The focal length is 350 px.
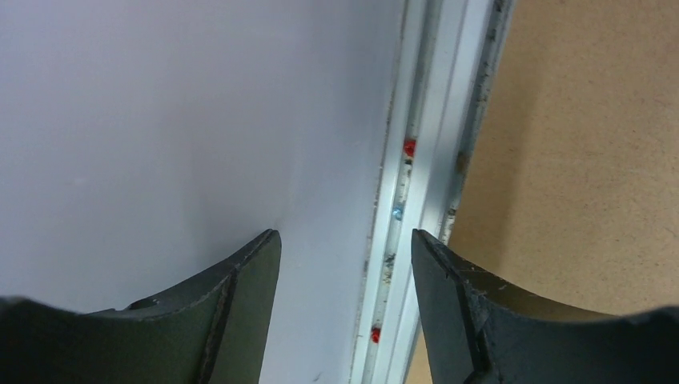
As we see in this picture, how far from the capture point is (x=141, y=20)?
0.281 ft

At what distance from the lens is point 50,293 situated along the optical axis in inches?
3.44

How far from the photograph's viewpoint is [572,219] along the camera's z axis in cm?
11.7

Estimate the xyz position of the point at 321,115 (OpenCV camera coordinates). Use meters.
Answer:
(-0.011, -0.034, 0.153)

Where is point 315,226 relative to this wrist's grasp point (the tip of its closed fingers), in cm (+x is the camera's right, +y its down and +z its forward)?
(-1.5, -0.2, 2.8)

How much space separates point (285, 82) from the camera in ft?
0.427

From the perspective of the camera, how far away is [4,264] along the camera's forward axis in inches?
3.12

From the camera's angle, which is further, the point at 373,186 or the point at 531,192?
the point at 373,186

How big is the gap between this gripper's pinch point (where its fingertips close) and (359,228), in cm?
6.7

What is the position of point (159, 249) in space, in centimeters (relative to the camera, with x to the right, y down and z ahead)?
(-5.8, 1.8, 10.7)

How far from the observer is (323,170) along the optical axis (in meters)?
0.168

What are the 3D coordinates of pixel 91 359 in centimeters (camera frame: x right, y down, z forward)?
(-3.2, 2.1, 4.3)

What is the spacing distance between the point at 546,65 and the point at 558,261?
68 mm

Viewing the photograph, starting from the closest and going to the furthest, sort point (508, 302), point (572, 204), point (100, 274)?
point (508, 302) → point (100, 274) → point (572, 204)

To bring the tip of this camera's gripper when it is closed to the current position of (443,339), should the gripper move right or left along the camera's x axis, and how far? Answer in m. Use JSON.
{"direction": "right", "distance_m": 0.029}

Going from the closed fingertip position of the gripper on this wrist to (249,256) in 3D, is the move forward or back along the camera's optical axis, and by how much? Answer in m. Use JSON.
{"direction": "back", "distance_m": 0.040}

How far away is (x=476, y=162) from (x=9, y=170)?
136mm

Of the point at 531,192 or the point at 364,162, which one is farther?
the point at 364,162

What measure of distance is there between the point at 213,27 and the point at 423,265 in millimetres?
104

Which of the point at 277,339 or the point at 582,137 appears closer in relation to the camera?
the point at 582,137

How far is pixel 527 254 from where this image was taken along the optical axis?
0.420 ft

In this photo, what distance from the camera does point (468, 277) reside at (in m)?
0.092

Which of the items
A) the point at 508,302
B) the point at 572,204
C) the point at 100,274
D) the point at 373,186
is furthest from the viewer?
the point at 373,186

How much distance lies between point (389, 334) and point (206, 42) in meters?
0.211

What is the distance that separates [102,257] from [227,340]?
0.044 meters

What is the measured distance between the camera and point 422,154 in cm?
18.7
